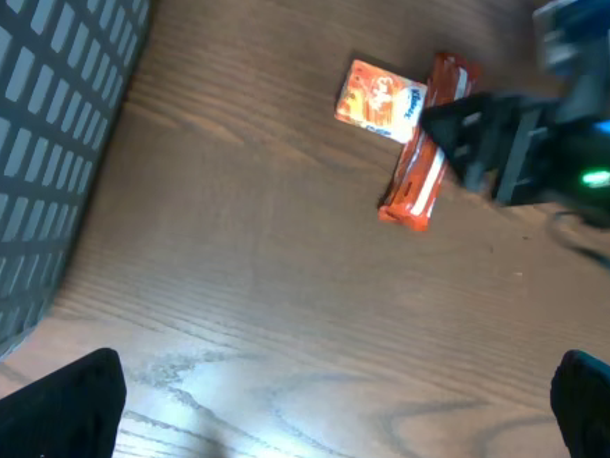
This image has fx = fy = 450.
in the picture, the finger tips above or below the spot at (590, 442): above
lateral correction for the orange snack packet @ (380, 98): right
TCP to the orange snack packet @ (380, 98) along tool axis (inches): 13.8
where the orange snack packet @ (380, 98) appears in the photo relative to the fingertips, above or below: above
